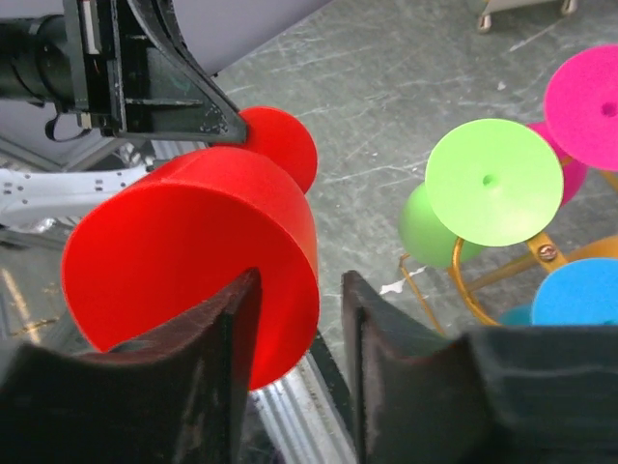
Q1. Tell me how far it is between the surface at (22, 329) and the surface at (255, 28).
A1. 71.9 cm

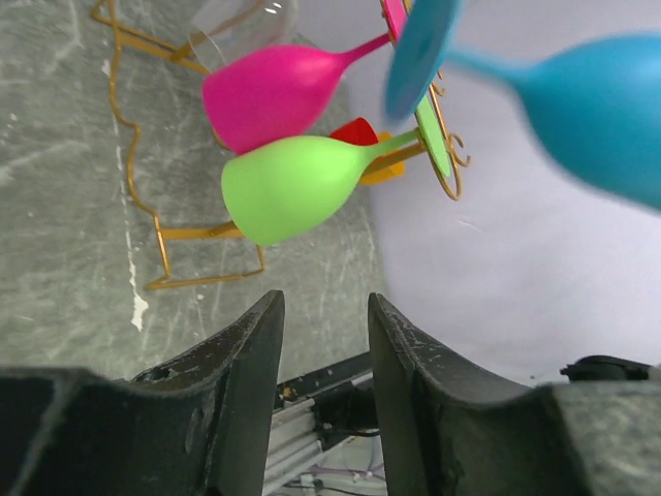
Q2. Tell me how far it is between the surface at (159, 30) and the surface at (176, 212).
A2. 27.1 cm

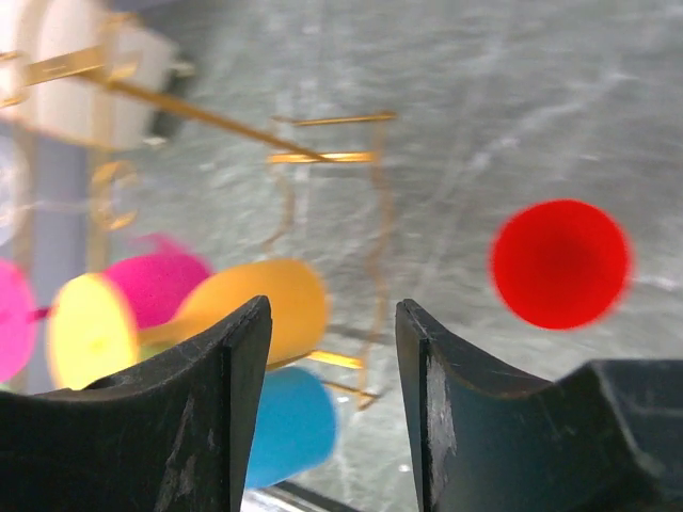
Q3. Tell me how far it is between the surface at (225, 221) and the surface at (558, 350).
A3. 46.8 cm

